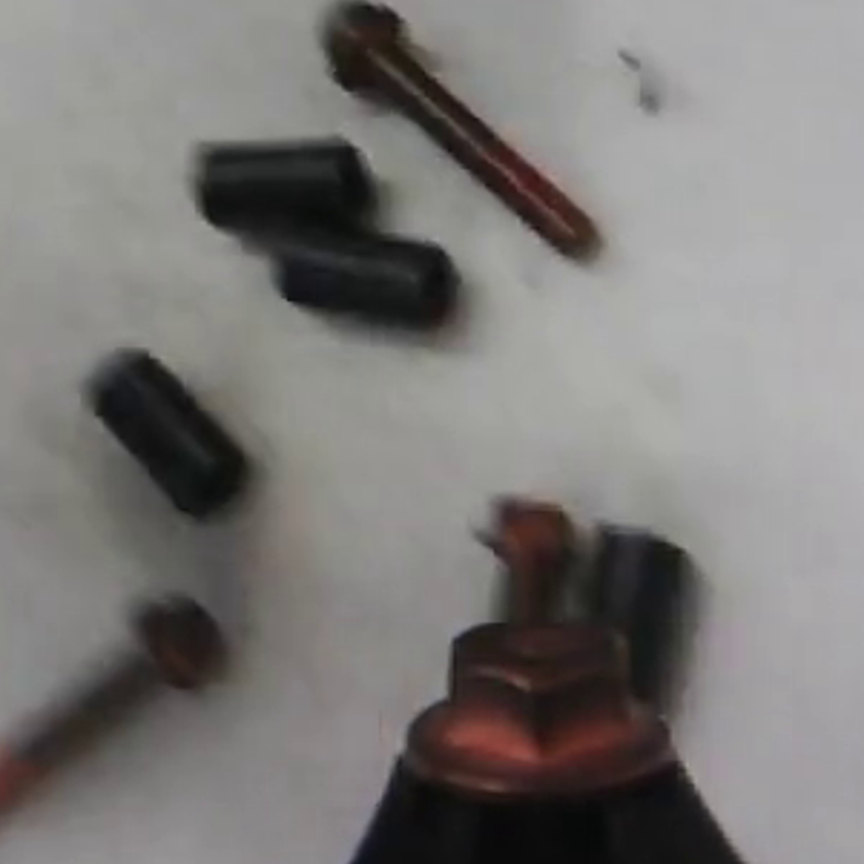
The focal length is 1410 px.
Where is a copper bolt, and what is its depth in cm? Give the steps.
Pixel: (374, 61)
Edge pixels: (330, 11), (575, 257)
Apparent size = sqrt((575 - 330)^2 + (257 - 11)^2) = 347 px
Physical size ≈ 6.5 cm
Depth = focal length * physical size / apparent size = 1410 * 6.5 / 347 = 26.4 cm
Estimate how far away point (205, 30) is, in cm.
27.7
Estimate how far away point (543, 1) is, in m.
0.266
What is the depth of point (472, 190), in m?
0.262
